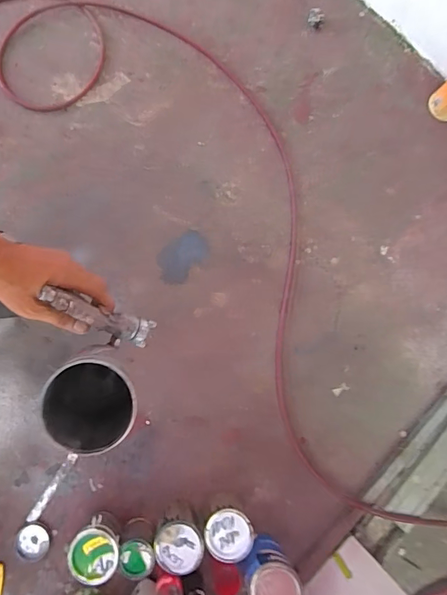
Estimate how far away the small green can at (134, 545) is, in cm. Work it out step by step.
Opposite edges: (136, 518), (136, 582)
Actual span ≈ 14.1 cm
Apparent span = 582 − 518 = 64 px
Focal length ≈ 390 px
Depth = focal length × actual span ÷ apparent span = 390 × 14.1 ÷ 64 = 85.9 cm
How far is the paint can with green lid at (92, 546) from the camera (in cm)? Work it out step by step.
Opposite edges: (94, 516), (94, 588)
Actual span ≈ 15.6 cm
Apparent span = 588 − 516 = 72 px
Depth = focal length × actual span ÷ apparent span = 390 × 15.6 ÷ 72 = 84.5 cm
